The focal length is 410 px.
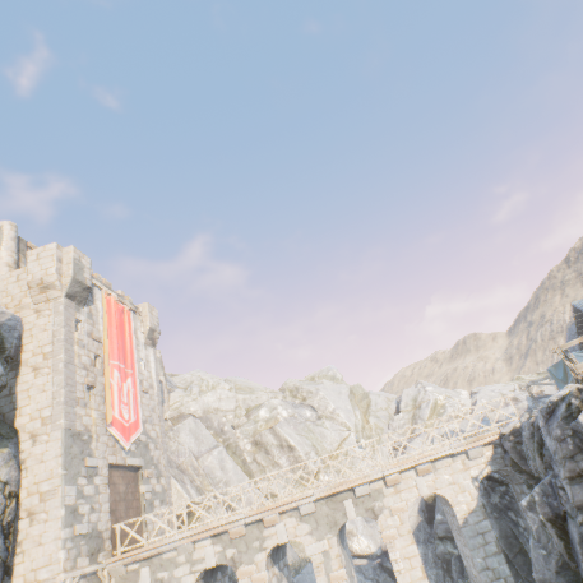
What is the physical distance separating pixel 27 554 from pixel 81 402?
5.88 meters

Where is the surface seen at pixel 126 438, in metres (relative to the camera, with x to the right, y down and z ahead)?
(-8.34, 7.58, 21.96)

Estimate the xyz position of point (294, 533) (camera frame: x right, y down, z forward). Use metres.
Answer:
(0.20, 9.89, 16.79)

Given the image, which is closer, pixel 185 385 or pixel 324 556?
pixel 324 556

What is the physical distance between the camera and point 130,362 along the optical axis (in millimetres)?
24923

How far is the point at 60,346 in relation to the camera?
65.5ft

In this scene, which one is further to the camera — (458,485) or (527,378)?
(527,378)

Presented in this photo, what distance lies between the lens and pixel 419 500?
29176 millimetres

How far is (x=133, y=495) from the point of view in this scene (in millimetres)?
21665

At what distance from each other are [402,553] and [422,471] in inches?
121

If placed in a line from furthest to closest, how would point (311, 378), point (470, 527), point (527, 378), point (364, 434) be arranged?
point (527, 378)
point (311, 378)
point (364, 434)
point (470, 527)

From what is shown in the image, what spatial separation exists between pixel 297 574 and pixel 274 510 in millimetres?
11980

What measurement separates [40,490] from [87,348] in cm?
666

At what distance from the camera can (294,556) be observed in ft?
92.0

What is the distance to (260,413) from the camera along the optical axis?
3695 centimetres

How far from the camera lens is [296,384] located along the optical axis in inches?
1670

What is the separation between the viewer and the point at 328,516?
16.8 meters

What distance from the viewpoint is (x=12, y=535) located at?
16269 mm

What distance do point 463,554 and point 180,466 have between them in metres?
18.9

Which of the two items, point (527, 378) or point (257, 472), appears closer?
point (257, 472)

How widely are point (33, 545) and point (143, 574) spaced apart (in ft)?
14.1

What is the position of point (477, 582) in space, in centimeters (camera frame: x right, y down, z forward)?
(752, 1166, 1586)

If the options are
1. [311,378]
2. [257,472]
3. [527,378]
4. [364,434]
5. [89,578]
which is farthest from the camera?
[527,378]
